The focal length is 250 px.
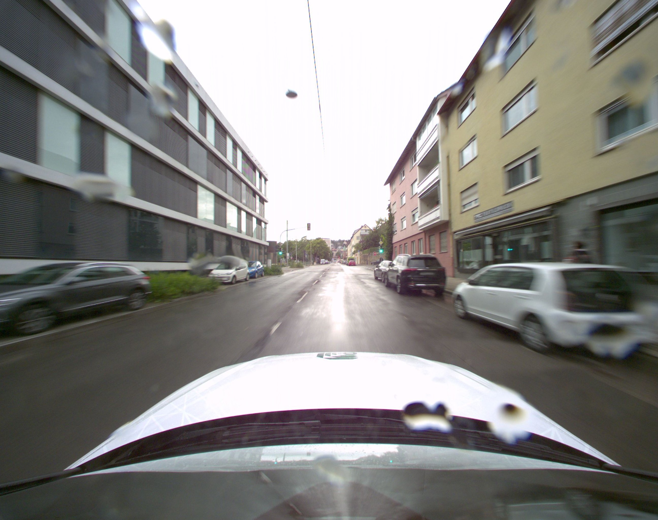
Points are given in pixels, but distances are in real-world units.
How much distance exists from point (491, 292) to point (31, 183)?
16.0 meters

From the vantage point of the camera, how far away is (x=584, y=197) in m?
7.78

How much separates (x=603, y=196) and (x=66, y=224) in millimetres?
19686

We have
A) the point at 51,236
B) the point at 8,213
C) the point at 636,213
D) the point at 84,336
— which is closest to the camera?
the point at 84,336

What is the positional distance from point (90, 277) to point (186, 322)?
338 centimetres

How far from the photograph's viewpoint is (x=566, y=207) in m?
8.41

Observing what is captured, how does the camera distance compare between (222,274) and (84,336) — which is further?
(222,274)

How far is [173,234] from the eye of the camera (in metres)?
17.6

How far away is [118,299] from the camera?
297 inches

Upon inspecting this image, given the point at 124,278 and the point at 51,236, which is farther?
the point at 51,236

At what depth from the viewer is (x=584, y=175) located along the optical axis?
7730 millimetres

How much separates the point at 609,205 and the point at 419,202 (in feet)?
49.5

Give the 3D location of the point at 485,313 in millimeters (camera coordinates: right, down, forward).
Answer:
(3325, 1200, 5395)

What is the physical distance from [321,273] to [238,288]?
12.2 m

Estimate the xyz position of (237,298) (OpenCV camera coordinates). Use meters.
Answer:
(-3.91, 1.59, 10.03)

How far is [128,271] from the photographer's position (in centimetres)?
802

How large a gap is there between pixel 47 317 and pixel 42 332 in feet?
1.75

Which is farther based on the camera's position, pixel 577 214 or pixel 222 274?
pixel 222 274

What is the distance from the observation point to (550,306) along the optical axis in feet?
12.8

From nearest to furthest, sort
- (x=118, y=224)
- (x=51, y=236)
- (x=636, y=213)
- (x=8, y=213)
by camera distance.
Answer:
(x=636, y=213) → (x=8, y=213) → (x=51, y=236) → (x=118, y=224)

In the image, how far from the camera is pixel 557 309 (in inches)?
150

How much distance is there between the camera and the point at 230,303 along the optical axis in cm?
884

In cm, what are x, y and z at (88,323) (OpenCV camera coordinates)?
(-630, 166, 632)
